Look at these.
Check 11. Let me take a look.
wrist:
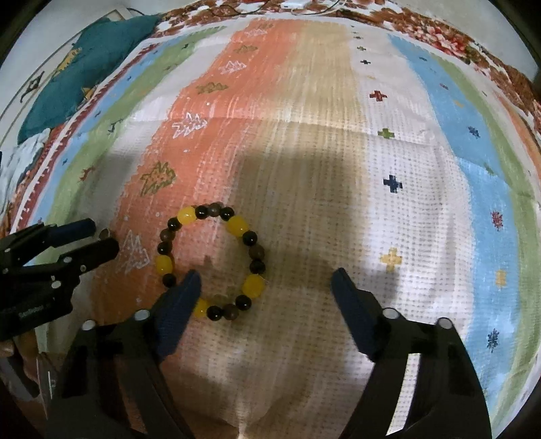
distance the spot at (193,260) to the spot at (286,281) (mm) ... 62
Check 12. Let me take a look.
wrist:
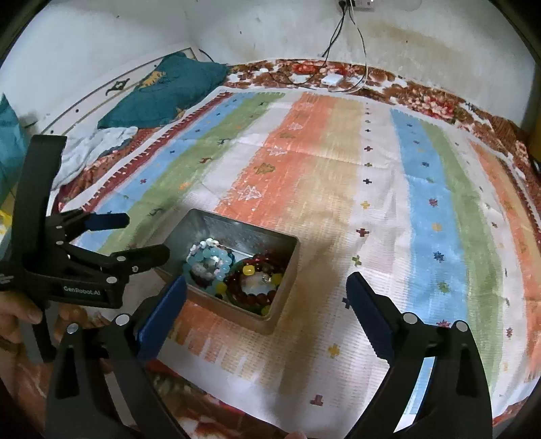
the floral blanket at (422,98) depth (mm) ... 581
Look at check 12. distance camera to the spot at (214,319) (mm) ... 214
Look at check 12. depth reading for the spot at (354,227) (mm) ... 284
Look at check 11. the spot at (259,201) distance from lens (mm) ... 142
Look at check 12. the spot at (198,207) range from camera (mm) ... 332
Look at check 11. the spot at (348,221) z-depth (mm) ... 130
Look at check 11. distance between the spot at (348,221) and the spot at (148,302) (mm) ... 150
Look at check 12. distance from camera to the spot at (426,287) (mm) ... 206
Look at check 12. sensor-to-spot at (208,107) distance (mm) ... 654
